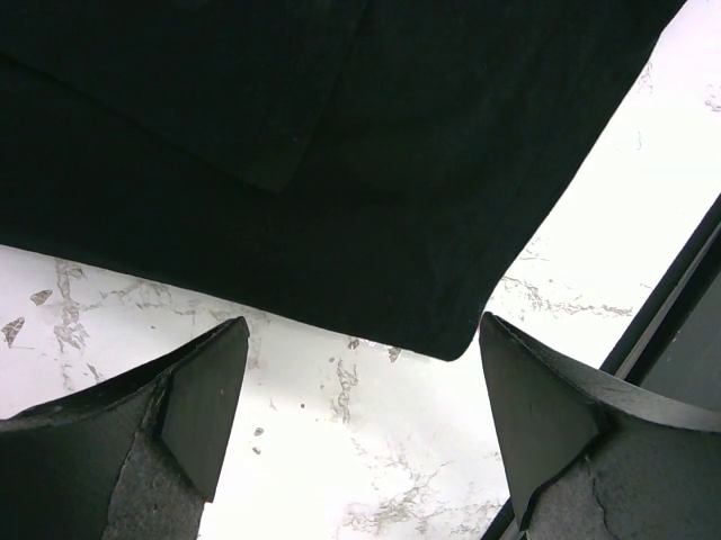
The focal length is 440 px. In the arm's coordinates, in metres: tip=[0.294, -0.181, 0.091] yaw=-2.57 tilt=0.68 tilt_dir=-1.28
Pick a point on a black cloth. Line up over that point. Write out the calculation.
Black cloth: pixel (336, 165)
Going straight down, the gripper lands at: (329, 274)
Gap right in the image ≈ 0.004 m
Gap up in the image ≈ 0.053 m
Image right, in the arm's axes = (cos(yaw), sin(yaw)) = (cos(-2.57), sin(-2.57)) = (-0.841, -0.541)
Image up, in the arm's axes = (-sin(yaw), cos(yaw)) = (0.541, -0.841)
Move = gap right · image right + gap up · image up = 0.004 · (-0.841, -0.541) + 0.053 · (0.541, -0.841) = (0.025, -0.047) m
Goal = tip + move = (0.294, -0.181) + (0.025, -0.047) = (0.319, -0.228) m
Distance to move = √(0.025² + (-0.047)²) = 0.053 m
Lined up before moving (within 0.02 m)? 0.053 ≥ 0.02, so no
